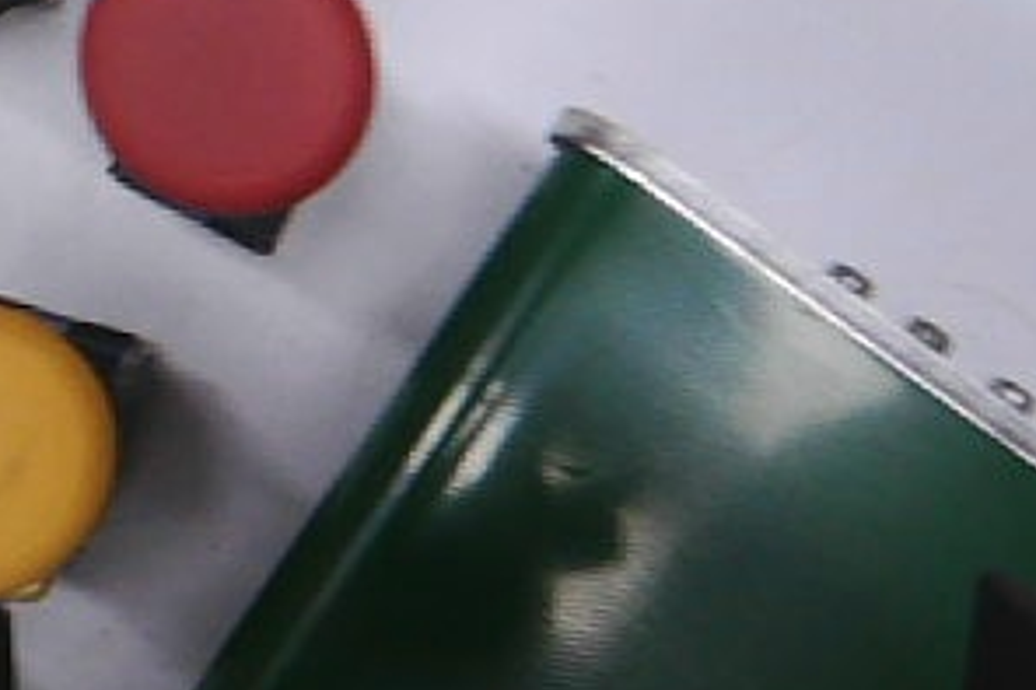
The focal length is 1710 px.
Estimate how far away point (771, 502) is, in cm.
23.3
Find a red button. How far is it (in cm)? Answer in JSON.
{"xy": [229, 71], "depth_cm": 22.2}
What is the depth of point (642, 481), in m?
0.231
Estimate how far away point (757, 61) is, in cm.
30.5
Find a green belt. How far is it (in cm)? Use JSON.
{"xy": [698, 604], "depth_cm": 23.2}
